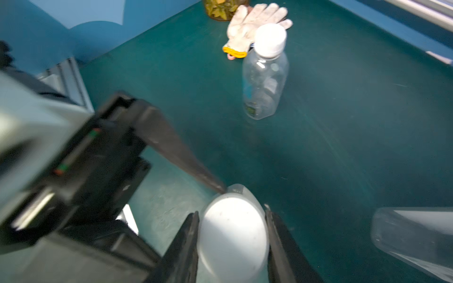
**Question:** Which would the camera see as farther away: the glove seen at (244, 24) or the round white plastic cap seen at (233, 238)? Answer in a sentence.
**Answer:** From the camera's viewpoint, the farther of the glove seen at (244, 24) and the round white plastic cap seen at (233, 238) is the glove.

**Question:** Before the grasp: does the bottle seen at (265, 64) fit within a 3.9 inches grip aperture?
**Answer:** yes

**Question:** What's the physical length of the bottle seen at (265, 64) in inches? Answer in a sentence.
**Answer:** At full length, the bottle seen at (265, 64) measures close to 6.1 inches.

